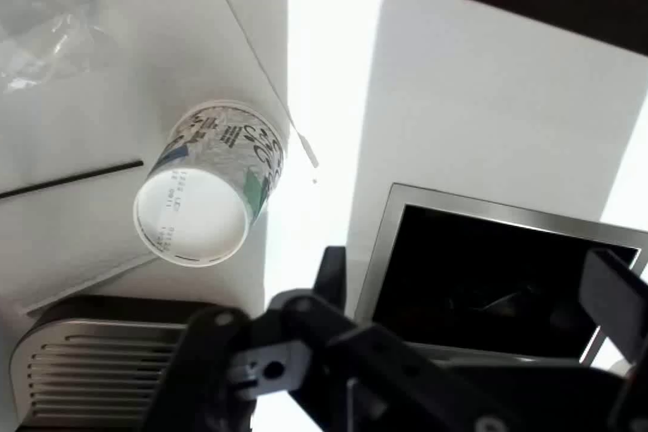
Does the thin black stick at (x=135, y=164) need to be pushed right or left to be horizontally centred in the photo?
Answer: right
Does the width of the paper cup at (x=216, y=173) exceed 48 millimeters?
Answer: yep
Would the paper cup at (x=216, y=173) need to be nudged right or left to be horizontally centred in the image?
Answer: right
